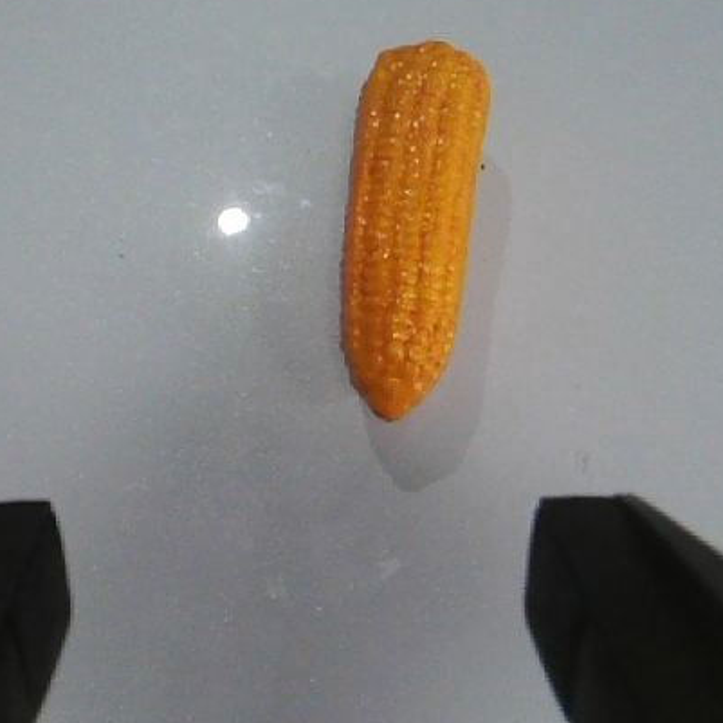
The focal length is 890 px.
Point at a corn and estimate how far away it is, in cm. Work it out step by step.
Pixel: (422, 112)
Opposite edges: (379, 416), (433, 41)
Size in pixels = √((433 − 379)² + (416 − 41)²) = 379 px
Actual size ≈ 13.2 cm
Depth = focal length × actual size ÷ size in pixels = 890 × 13.2 ÷ 379 = 31.0 cm
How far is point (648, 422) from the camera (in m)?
0.29
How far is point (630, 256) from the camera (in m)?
0.31
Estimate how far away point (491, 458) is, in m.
0.29
